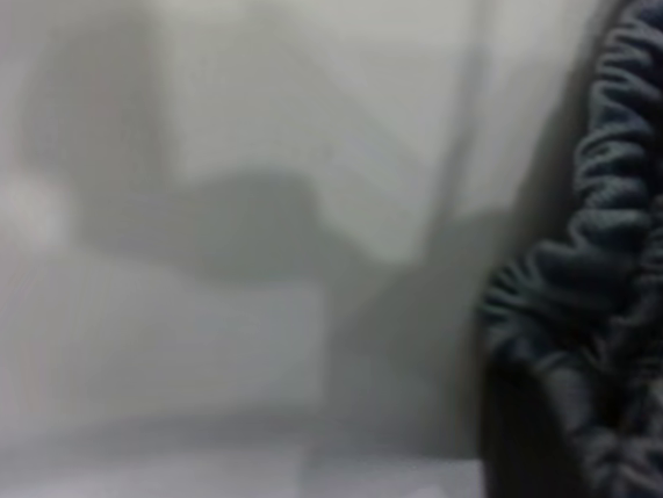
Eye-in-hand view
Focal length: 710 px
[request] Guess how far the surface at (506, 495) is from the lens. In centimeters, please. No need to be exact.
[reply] 9cm
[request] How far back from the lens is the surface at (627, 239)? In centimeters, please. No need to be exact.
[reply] 11cm
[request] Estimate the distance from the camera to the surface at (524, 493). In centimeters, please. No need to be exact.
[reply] 9cm
